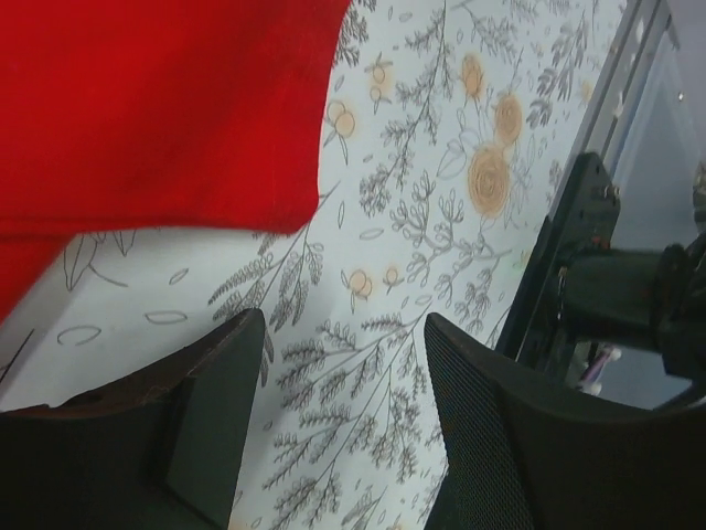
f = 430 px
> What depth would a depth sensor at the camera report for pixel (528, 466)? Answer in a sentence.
Measured from the camera, pixel (528, 466) is 6.4 cm away.
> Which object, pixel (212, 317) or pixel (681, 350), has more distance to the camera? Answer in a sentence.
In terms of distance to the camera, between pixel (212, 317) and pixel (681, 350) the larger belongs to pixel (681, 350).
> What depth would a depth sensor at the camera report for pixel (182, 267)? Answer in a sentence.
The estimated depth of pixel (182, 267) from the camera is 14.1 cm.
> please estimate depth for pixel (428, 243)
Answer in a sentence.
In this image, the depth of pixel (428, 243) is roughly 21.4 cm.
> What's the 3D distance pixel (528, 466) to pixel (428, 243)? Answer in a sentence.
The direct distance between pixel (528, 466) and pixel (428, 243) works out to 15.7 cm.
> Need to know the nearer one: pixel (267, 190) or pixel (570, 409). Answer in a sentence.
Weighing pixel (267, 190) against pixel (570, 409) for camera distance, the nearer is pixel (570, 409).
